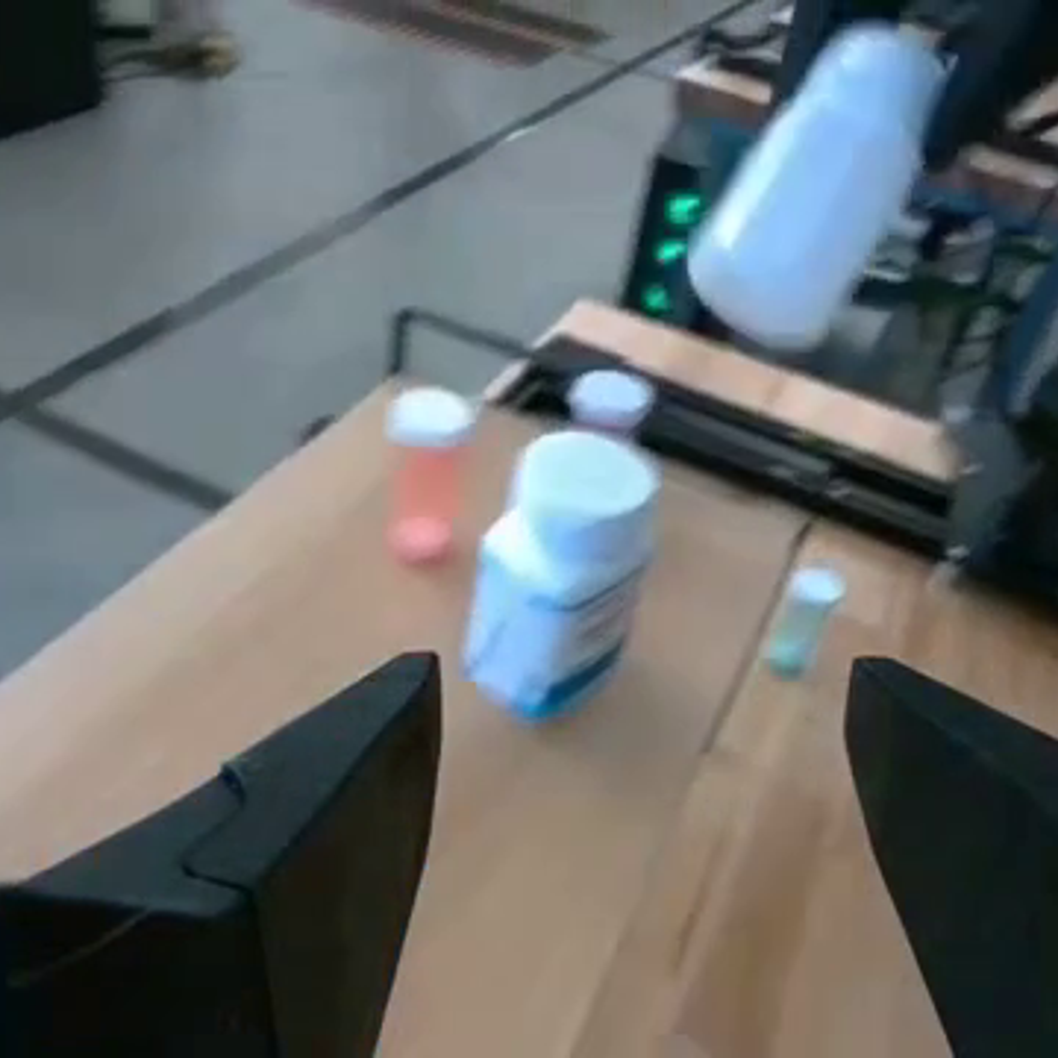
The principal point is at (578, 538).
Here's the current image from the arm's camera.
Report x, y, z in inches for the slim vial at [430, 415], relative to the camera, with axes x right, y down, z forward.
(-1.9, -1.6, 12.7)
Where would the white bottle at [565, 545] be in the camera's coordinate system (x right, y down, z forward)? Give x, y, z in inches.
(-0.1, 0.1, 10.5)
